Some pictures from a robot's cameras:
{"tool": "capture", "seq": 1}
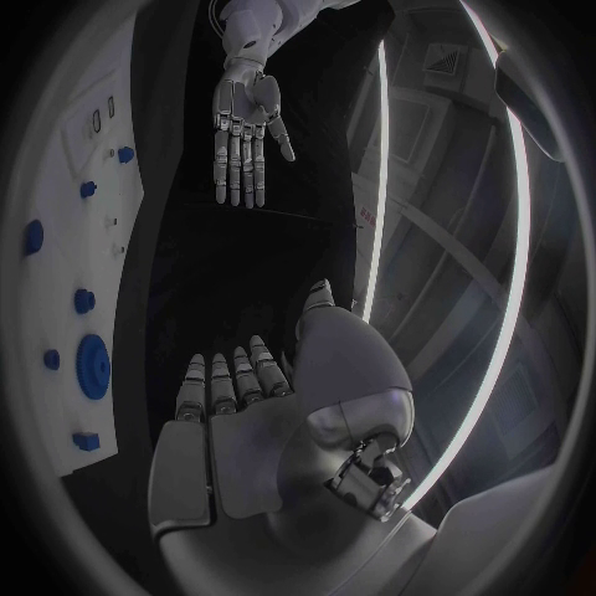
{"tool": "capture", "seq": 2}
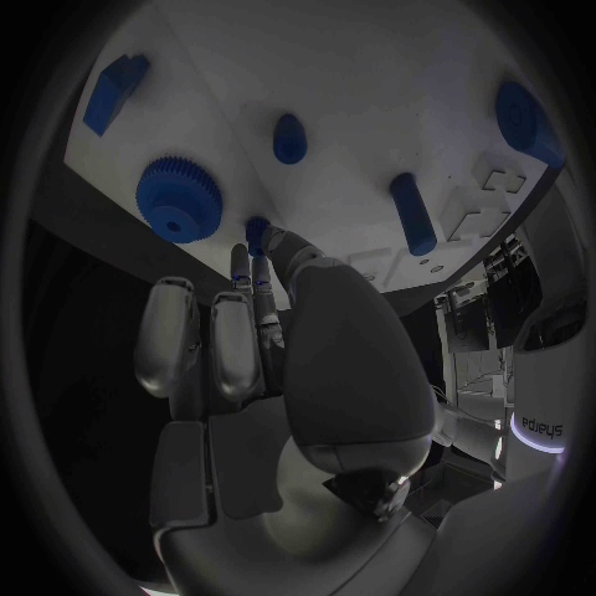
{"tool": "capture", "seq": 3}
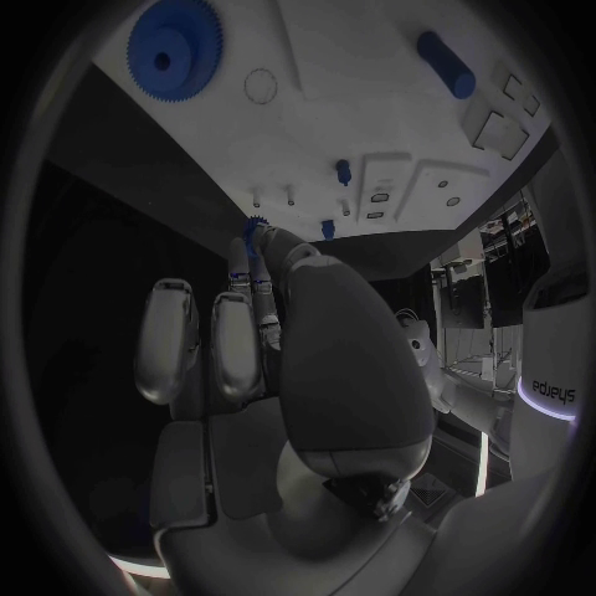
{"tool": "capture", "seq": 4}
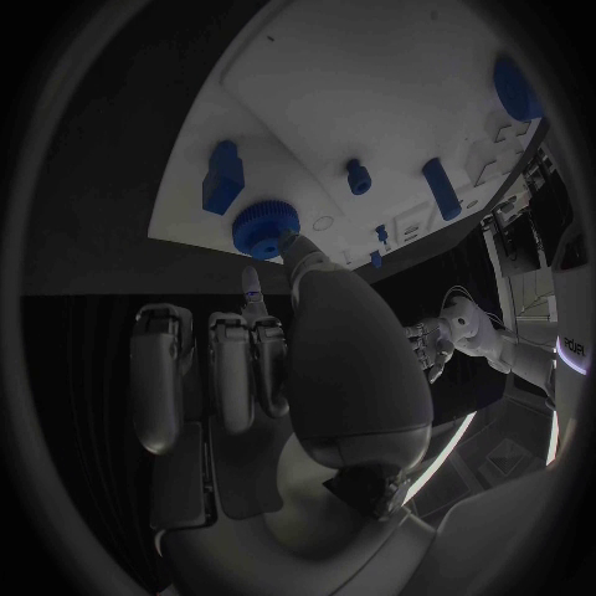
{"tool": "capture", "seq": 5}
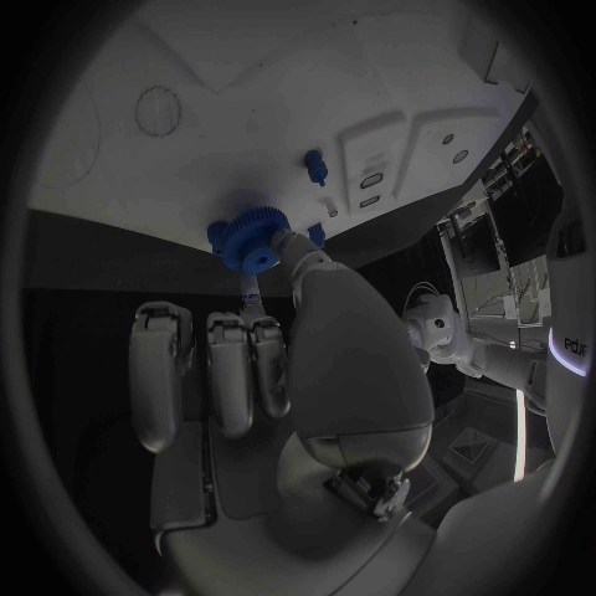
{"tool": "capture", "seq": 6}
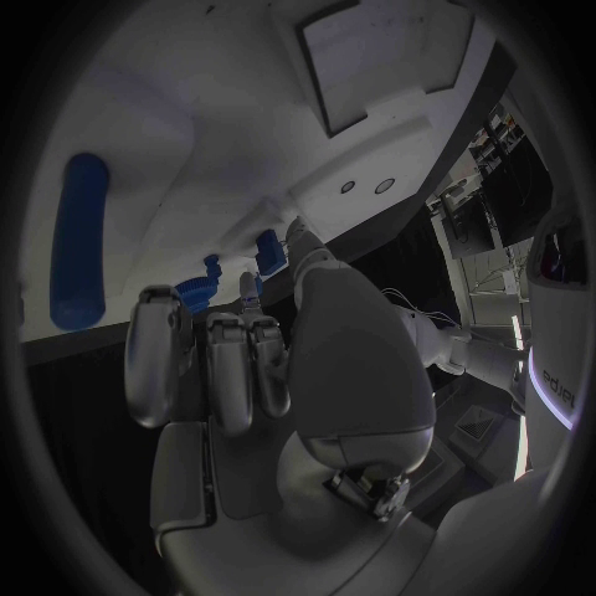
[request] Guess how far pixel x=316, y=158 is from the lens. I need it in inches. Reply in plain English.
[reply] I'd estimate 3.5 inches.
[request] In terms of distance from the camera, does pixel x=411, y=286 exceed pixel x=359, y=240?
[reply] yep
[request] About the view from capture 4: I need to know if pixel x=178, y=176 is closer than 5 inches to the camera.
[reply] yep
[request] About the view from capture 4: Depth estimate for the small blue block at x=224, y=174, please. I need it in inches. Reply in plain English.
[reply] It's 2.4 inches away.
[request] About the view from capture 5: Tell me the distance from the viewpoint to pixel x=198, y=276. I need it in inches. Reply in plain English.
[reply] 9.2 inches or so.
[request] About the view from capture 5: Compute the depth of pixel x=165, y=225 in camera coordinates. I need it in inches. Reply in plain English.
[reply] Around 4.4 inches.
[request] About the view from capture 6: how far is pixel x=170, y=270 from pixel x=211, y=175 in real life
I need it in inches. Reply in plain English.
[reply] It's about 3.6 inches.
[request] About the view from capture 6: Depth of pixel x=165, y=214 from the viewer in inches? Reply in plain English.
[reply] It's roughly 2.8 inches from the lens.
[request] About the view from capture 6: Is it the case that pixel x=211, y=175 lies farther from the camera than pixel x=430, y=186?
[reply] nope
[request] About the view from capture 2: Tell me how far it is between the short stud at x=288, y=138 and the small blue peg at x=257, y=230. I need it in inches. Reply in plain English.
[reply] Close to 3.1 inches.
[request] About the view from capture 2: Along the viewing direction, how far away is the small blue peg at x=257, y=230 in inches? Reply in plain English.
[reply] Depth: 4.9 inches.
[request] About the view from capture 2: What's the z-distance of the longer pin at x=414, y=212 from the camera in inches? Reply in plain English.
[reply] Roughly 2.8 inches.
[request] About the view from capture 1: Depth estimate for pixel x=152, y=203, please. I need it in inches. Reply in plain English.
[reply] Estimated at 12.0 inches.
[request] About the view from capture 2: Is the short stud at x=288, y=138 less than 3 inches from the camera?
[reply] yep
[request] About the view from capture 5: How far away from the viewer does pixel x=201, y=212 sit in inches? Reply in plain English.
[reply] Roughly 4.7 inches.
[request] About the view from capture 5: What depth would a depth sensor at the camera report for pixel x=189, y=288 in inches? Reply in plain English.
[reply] Pixel x=189, y=288 sits about 10.4 inches away.
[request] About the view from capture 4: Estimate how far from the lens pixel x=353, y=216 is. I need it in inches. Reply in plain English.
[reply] 5.7 inches, roughly.
